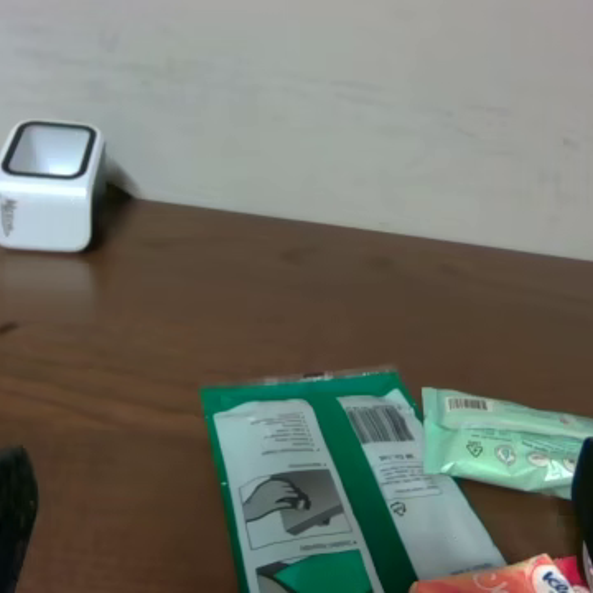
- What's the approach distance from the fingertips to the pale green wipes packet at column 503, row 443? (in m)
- Looks like 0.177m.
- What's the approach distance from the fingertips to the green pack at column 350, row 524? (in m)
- Looks like 0.121m.
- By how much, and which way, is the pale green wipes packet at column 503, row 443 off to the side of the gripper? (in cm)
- Approximately 12.1cm to the right.
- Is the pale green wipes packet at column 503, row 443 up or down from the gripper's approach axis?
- The gripper should go down.
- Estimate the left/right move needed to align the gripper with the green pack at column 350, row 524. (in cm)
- Around 2.7cm to the right.
